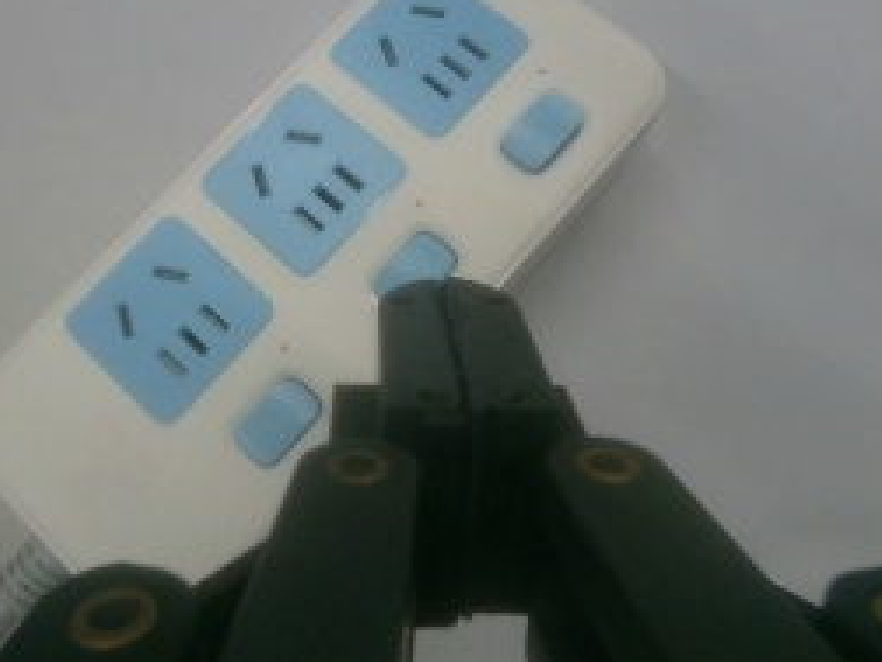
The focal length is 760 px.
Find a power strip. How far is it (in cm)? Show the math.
Position in the image: (418, 155)
Endpoints: (43, 537), (571, 1)
Apparent size = √((571 − 43)² + (537 − 1)²) = 752 px
Actual size ≈ 16.3 cm
Depth = focal length × actual size ÷ apparent size = 760 × 16.3 ÷ 752 = 16.5 cm
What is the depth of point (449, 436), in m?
0.083
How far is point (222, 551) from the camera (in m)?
0.150
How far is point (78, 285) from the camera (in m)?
0.166
